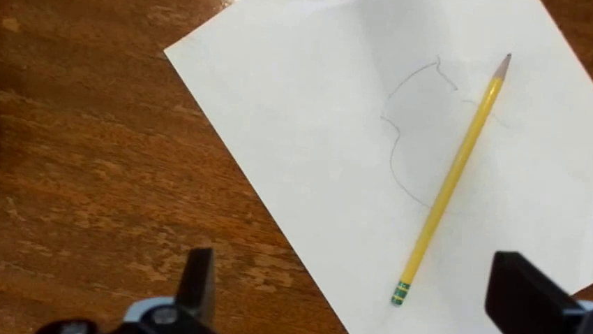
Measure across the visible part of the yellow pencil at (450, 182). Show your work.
True size ≈ 17.7 cm
Opposite edges: (394, 305), (509, 54)
Size in the image = √((509 − 394)² + (305 − 54)²) = 276 px
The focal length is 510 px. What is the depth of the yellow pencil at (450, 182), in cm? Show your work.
Distance = focal length × true size ÷ size in the image = 510 × 17.7 ÷ 276 = 32.7 cm
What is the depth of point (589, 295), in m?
0.335
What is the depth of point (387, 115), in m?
0.334
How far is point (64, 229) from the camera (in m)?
0.345
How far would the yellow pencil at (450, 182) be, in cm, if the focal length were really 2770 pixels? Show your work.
Distance = focal length × true size ÷ size in the image = 2770 × 17.7 ÷ 276 = 177.6 cm
